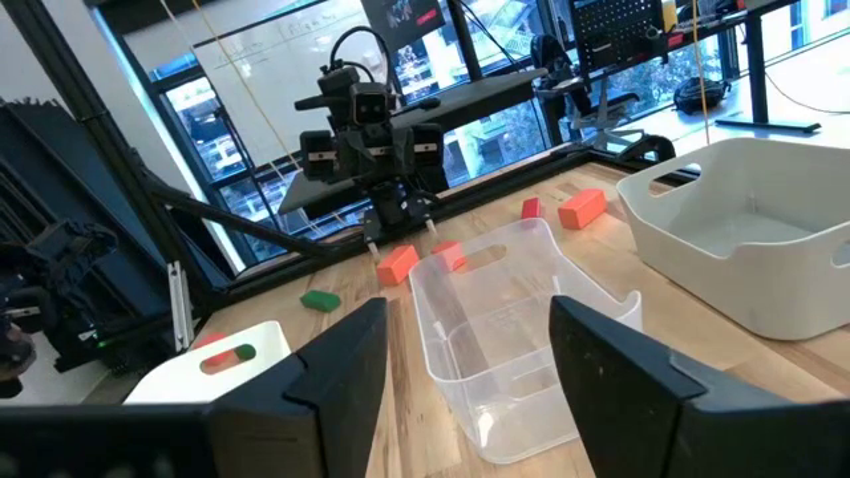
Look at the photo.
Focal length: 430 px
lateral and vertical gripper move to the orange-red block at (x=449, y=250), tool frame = right 0.01 meters, down 0.11 meters
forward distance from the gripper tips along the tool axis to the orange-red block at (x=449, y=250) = 0.31 meters
